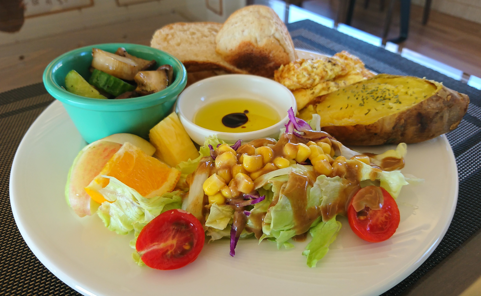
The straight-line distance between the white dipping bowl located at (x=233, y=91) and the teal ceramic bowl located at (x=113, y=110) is 10 centimetres.
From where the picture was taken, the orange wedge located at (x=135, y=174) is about 20 centimetres away.
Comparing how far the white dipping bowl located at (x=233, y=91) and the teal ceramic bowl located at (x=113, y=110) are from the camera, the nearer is the teal ceramic bowl.
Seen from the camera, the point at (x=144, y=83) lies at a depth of 24 centimetres.
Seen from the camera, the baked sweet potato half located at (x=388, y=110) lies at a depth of 24 centimetres.
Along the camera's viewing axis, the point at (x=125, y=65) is 24 centimetres out.
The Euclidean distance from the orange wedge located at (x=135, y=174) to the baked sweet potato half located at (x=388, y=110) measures 16 centimetres.
